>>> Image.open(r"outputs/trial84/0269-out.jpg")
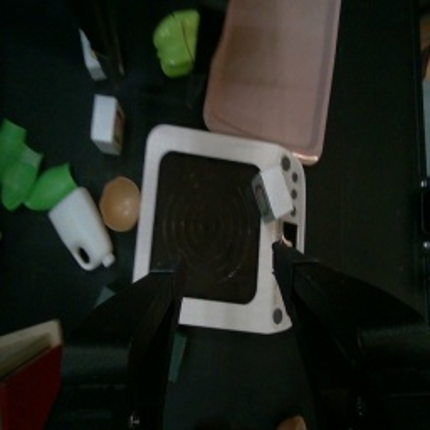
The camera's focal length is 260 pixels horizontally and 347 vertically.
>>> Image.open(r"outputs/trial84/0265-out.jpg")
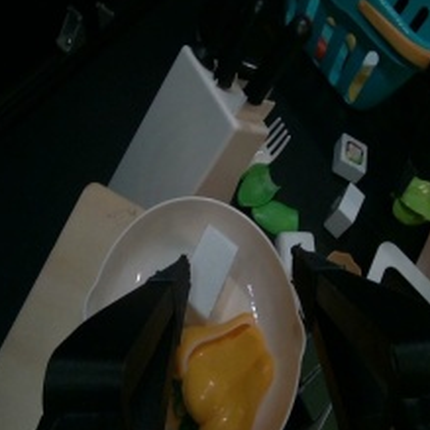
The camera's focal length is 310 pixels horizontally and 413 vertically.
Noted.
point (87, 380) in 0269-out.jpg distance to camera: 0.069m.
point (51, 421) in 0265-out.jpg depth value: 0.071m.
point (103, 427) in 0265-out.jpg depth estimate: 0.070m.
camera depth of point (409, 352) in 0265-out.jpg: 0.069m.
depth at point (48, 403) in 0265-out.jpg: 0.071m.
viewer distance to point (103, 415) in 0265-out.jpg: 0.070m.
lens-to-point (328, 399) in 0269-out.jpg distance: 0.098m.
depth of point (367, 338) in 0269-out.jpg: 0.071m.
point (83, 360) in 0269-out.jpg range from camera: 0.070m.
